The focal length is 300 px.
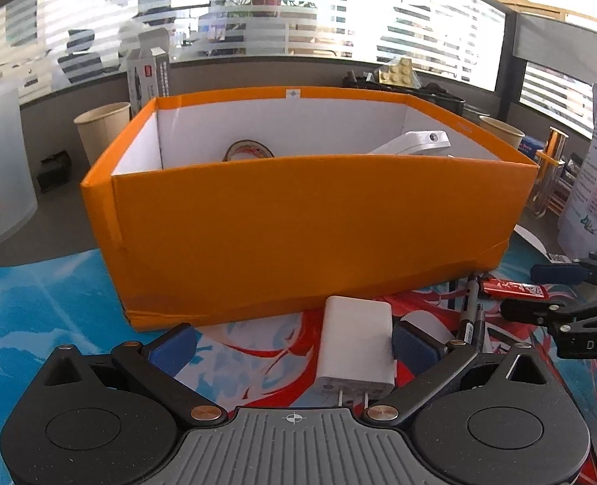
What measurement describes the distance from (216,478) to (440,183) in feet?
0.525

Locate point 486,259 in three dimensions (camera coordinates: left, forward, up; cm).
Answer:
(-15.1, 20.9, -1.3)

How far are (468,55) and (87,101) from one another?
2.253ft

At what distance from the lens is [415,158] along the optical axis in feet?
0.445

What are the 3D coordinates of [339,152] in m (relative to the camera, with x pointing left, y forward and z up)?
(-0.047, 0.339, 0.105)

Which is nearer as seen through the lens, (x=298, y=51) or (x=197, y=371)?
(x=197, y=371)

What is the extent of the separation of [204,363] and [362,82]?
16.21 inches

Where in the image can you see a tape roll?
(249, 151)

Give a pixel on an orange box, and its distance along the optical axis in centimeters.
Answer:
(307,224), 14.3 centimeters

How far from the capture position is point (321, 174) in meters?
0.129

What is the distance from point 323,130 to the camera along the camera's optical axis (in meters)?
0.316

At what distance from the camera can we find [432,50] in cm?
43.3

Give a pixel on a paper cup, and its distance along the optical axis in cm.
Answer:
[103, 131], 27.4 cm

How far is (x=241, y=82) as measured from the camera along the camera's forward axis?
401 mm

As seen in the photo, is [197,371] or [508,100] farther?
[508,100]

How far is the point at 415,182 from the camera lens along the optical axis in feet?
0.470

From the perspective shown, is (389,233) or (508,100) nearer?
(389,233)

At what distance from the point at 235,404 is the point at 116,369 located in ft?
0.267

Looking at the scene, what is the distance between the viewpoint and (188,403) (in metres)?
0.063

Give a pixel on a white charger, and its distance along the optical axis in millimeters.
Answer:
(355, 351), 144 millimeters

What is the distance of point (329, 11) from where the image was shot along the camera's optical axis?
1.194ft
